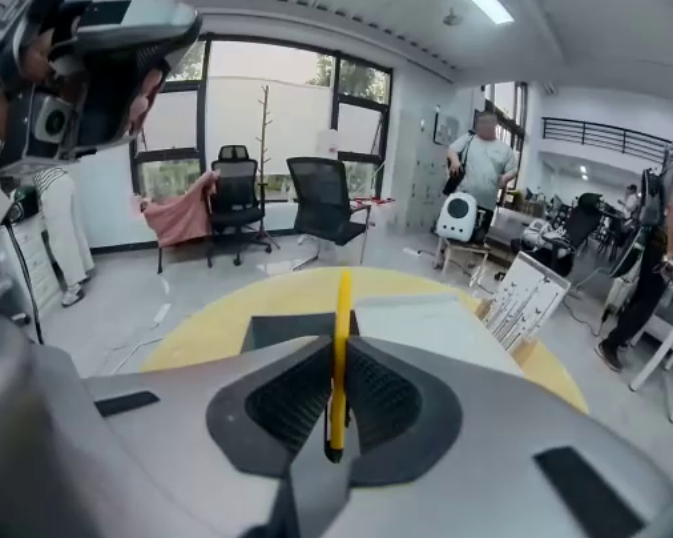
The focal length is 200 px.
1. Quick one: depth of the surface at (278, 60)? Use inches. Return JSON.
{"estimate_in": 67.5}
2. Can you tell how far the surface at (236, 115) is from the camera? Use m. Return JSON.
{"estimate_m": 1.911}
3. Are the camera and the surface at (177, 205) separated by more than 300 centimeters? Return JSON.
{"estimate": false}
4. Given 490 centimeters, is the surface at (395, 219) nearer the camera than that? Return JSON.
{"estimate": true}
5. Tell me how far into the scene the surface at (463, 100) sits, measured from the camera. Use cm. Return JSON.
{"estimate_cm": 259.0}
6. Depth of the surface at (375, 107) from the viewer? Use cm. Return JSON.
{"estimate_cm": 248.1}
